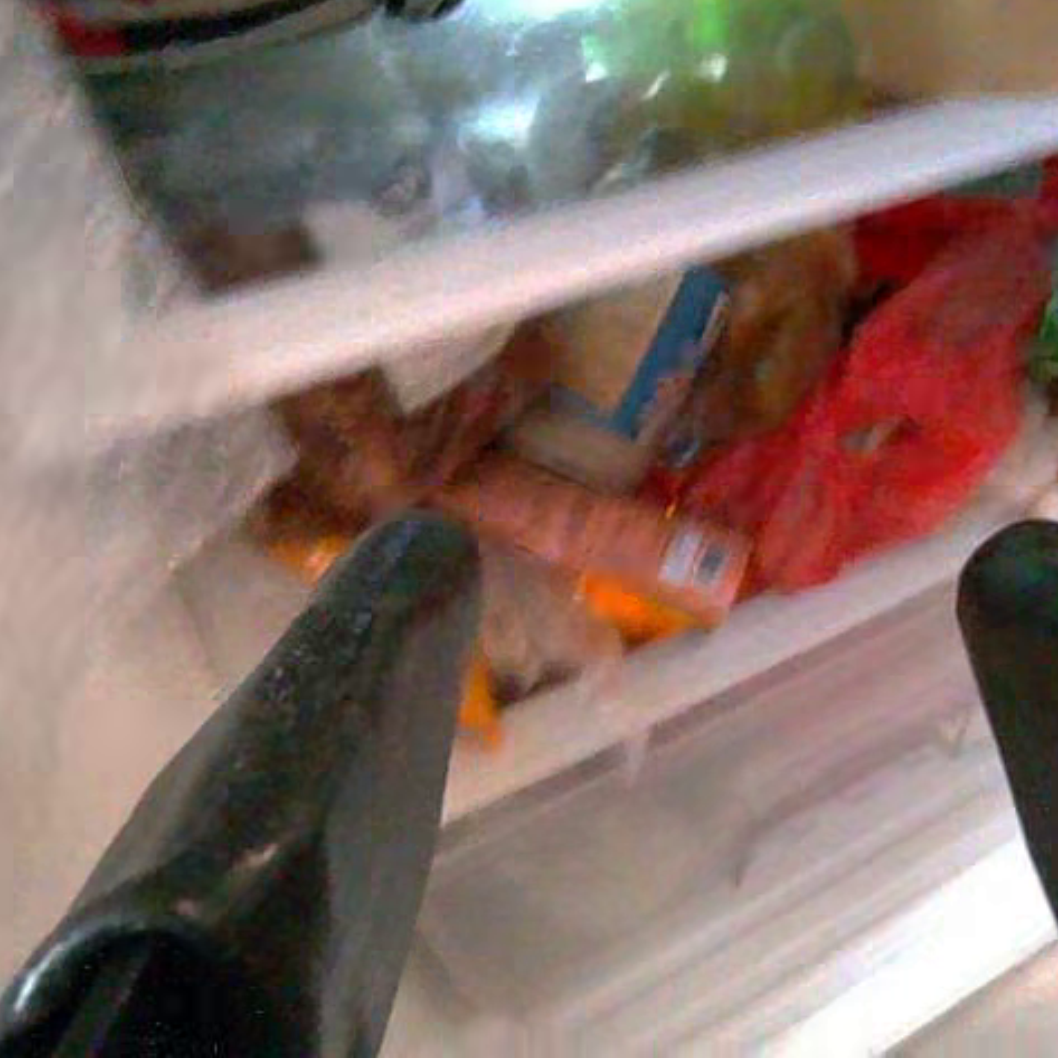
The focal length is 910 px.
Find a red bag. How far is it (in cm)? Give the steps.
Location: (913, 414)
Edge pixels: (756, 552), (1047, 293)
Size in pixels = √((1047 − 756)² + (552 − 293)²) = 390 px
Real size ≈ 17.0 cm
Depth = focal length × real size / size in pixels = 910 × 17.0 / 390 = 39.7 cm
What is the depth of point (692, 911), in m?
0.57
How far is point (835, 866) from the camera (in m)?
0.60
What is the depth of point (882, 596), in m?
0.43
